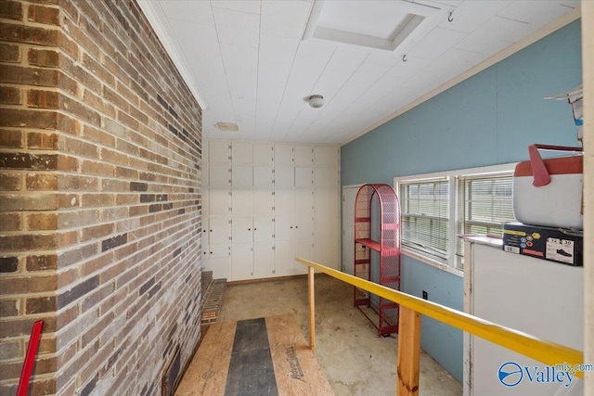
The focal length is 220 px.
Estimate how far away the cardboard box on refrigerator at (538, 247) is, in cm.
98.6
